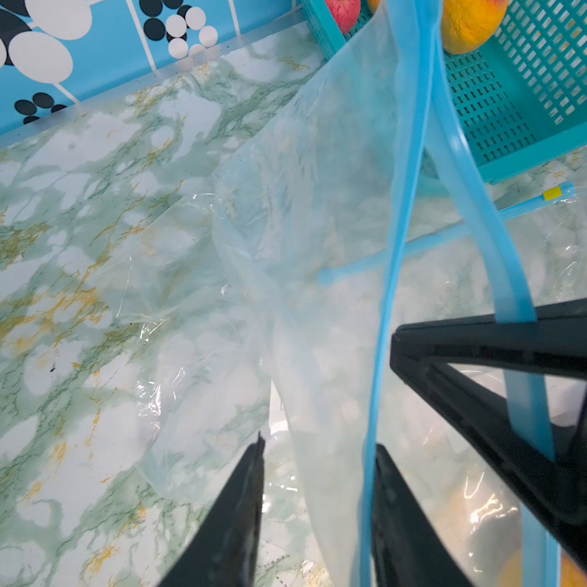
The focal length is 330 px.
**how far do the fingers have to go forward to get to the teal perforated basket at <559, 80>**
34.3 cm

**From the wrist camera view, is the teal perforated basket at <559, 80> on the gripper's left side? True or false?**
false

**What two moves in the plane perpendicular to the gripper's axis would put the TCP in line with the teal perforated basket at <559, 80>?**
right by 27.0 cm; up by 10.5 cm

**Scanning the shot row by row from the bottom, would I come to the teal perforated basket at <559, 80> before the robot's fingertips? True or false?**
false

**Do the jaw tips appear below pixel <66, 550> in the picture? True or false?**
false

